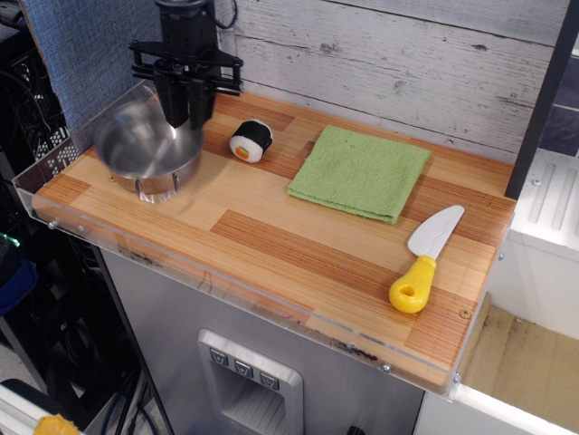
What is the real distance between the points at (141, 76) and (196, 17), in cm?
8.1
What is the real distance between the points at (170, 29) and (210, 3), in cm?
4.2
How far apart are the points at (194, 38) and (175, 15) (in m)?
0.02
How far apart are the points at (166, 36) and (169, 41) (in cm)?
0.4
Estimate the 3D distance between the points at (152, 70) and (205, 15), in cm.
6.7
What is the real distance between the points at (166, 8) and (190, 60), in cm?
4.5
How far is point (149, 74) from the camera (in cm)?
47.8
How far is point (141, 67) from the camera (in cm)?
47.6
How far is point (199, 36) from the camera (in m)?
0.45
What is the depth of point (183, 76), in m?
0.47
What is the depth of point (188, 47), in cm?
44.3
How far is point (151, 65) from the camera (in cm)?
48.0
